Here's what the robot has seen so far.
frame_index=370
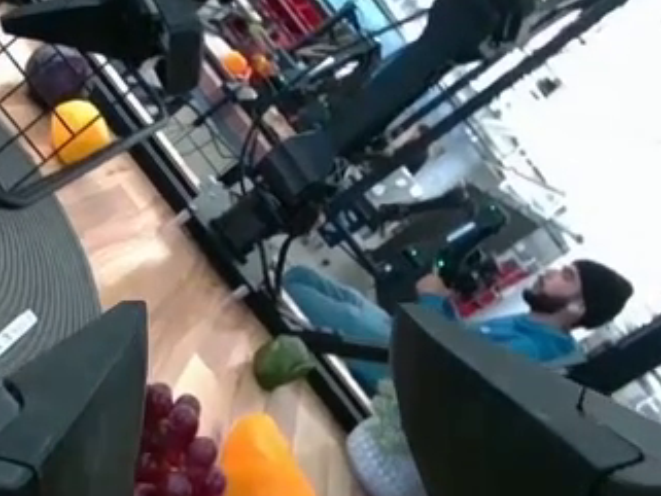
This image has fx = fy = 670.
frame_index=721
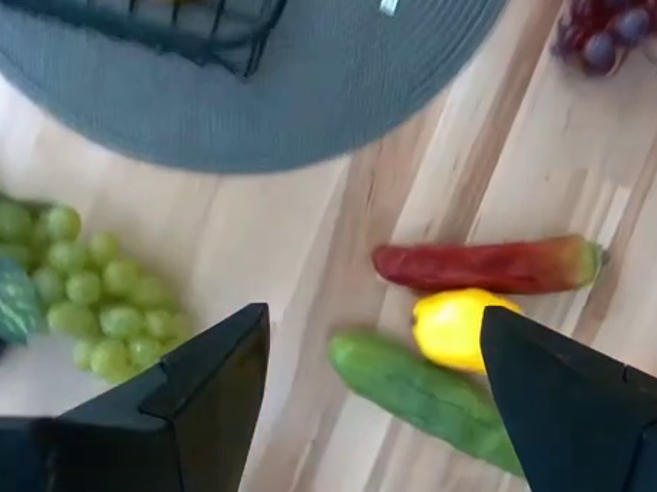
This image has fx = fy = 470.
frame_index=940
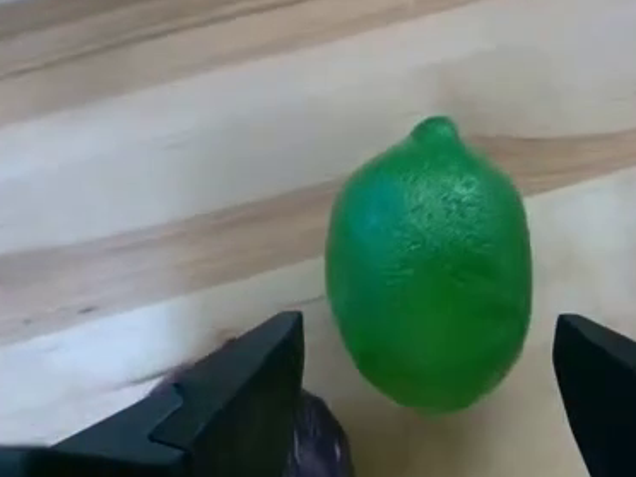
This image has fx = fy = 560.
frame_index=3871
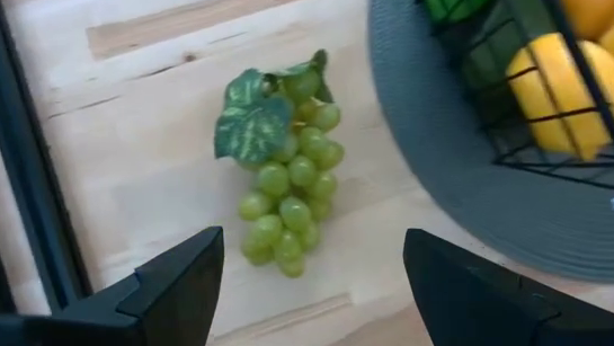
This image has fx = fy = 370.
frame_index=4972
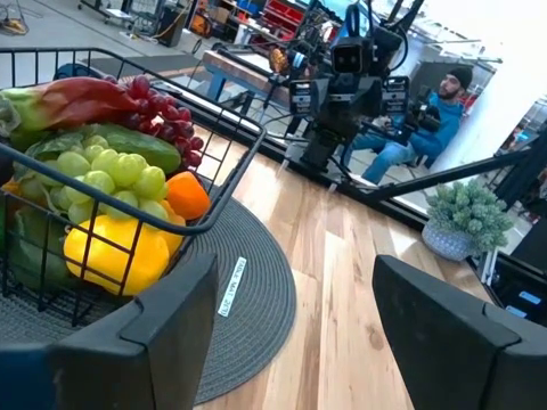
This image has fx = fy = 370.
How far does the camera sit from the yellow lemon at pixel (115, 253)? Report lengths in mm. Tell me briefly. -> I'd estimate 221 mm.
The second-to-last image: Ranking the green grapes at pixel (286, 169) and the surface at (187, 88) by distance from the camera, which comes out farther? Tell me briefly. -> The surface at (187, 88), it's more distant.
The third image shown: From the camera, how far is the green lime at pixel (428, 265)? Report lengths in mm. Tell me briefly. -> That's 116 mm.
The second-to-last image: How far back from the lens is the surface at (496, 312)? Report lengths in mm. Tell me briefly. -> Close to 69 mm.
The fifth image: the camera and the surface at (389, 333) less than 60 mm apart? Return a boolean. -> false
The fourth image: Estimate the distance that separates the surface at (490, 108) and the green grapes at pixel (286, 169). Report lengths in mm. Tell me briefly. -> They're about 159 mm apart.
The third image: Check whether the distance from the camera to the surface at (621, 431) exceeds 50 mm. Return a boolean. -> true
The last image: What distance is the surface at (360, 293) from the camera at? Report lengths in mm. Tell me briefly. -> I'd estimate 458 mm.
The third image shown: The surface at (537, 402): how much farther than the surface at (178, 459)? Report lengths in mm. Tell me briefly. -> It's 104 mm farther away.
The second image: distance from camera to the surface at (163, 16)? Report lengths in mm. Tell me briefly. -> Around 282 mm.
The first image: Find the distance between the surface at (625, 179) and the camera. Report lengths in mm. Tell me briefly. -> The camera is 4067 mm from the surface at (625, 179).
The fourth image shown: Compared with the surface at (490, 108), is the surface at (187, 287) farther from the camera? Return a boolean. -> false
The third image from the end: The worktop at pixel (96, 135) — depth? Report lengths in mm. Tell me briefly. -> Estimated at 162 mm.
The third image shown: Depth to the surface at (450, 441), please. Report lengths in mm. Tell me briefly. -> The depth is 164 mm.
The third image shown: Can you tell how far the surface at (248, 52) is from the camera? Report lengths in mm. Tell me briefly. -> That's 158 mm.
